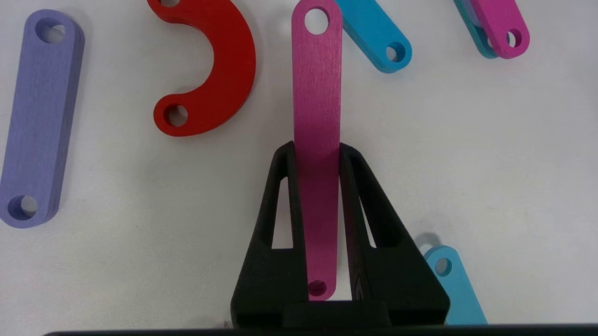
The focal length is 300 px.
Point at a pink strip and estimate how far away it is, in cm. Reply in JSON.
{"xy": [316, 108], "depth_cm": 11.2}
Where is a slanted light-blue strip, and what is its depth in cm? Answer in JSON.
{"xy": [375, 35], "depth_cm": 14.4}
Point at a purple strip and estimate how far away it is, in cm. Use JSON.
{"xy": [40, 116], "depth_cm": 11.9}
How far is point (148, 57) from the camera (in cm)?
13.2
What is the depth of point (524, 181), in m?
0.167
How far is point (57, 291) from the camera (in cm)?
12.7
